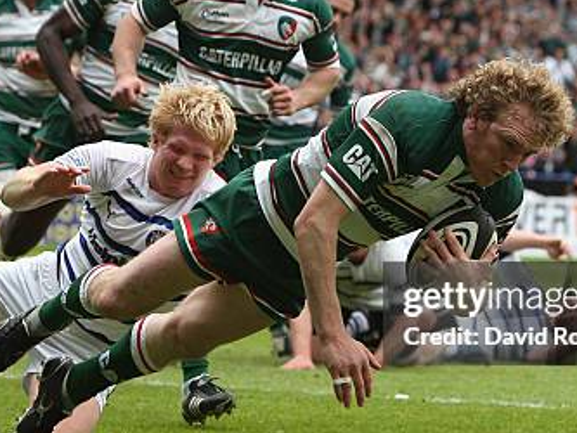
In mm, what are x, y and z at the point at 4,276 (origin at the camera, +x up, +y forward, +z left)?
(-244, 7209, 1160)

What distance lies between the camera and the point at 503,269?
8.36m

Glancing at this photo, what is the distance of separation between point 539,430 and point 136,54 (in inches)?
115

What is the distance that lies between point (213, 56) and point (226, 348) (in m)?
3.65

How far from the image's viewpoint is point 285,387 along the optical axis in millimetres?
10183

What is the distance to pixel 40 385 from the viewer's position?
6.55 m

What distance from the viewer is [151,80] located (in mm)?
10788

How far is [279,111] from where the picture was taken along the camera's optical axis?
949 cm

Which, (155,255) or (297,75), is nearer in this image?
(155,255)

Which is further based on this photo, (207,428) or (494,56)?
(494,56)

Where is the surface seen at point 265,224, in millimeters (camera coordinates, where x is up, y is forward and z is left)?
(-28, 6286, 80)

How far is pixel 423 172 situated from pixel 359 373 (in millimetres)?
712

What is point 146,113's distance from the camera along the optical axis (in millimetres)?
10377

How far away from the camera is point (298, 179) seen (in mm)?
6245

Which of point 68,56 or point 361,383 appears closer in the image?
point 361,383

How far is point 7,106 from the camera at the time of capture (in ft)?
40.9

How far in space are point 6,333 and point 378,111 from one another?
1832mm

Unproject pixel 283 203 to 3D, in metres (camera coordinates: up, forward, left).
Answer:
(0.05, 6.25, 0.02)

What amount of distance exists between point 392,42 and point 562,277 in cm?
2219

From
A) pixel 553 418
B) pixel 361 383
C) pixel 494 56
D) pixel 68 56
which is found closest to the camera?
pixel 361 383

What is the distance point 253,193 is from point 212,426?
7.59 feet

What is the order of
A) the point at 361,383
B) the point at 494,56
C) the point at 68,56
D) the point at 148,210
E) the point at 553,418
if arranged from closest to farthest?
the point at 361,383 → the point at 148,210 → the point at 553,418 → the point at 68,56 → the point at 494,56

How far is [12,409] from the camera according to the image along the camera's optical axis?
8.66 m
